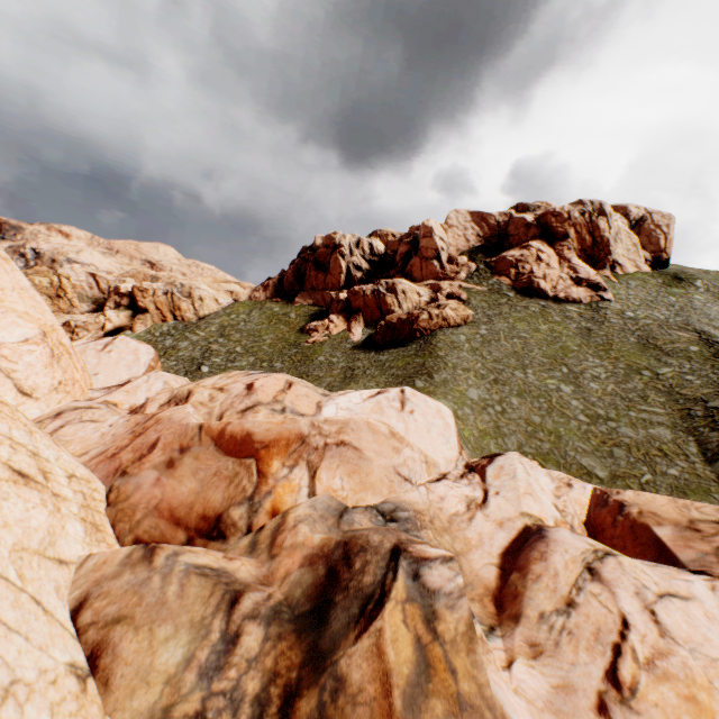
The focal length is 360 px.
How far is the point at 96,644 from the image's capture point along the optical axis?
5082mm

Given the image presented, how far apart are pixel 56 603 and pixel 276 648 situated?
3305 millimetres

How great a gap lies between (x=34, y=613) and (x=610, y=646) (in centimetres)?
852

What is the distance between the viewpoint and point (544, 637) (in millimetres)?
6004

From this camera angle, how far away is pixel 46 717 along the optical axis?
12.7 ft

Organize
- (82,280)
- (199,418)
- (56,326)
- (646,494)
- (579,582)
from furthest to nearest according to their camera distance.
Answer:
(82,280) → (56,326) → (646,494) → (199,418) → (579,582)

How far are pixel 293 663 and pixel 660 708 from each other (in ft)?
17.1

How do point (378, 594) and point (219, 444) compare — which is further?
point (219, 444)

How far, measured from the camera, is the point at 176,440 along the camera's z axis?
9336 millimetres

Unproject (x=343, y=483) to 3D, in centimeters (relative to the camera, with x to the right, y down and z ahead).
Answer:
(-41, 311, 901)

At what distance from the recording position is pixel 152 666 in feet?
16.2

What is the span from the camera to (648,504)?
12.0m

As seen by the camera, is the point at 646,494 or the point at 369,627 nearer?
the point at 369,627

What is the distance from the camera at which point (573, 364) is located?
35562 mm

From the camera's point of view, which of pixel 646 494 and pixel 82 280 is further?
pixel 82 280

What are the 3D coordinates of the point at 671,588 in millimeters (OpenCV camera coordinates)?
(5833, 4278, 6727)

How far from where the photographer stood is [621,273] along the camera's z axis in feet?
176

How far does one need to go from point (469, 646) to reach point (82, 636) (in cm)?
548

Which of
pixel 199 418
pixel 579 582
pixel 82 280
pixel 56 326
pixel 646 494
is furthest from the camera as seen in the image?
pixel 82 280

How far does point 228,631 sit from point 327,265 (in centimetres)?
5622

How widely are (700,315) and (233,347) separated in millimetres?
57362

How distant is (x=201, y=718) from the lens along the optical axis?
468 centimetres

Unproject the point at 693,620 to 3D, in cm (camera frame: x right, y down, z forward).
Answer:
(573, 448, 616)
